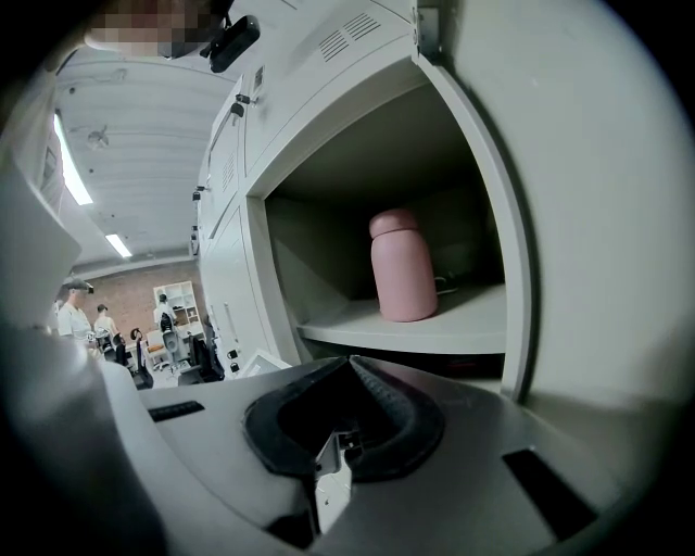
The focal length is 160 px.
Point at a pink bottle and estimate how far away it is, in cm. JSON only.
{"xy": [403, 265], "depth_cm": 17.8}
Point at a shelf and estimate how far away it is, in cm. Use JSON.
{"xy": [434, 327], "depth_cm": 15.3}
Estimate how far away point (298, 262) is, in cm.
29.3
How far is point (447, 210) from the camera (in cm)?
38.2
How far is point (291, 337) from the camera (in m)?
0.22
